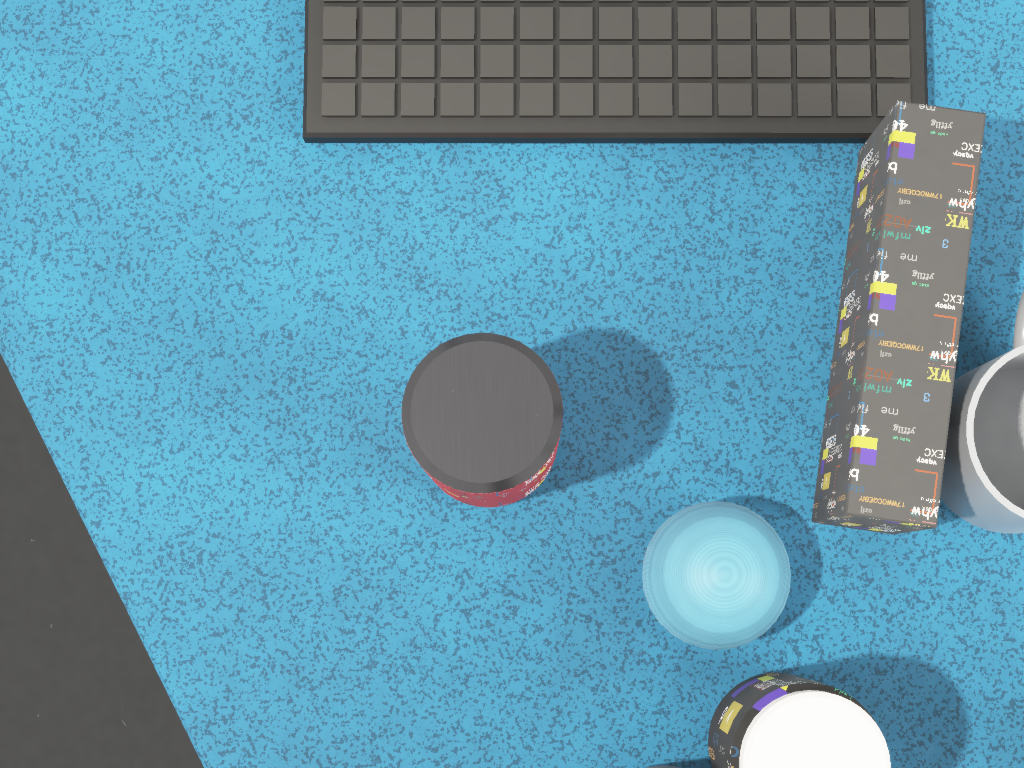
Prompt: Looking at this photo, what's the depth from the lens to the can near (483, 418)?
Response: 67.6cm from the camera.

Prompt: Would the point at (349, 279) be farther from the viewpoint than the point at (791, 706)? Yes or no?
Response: yes

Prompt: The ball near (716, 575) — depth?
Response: Around 72.3cm.

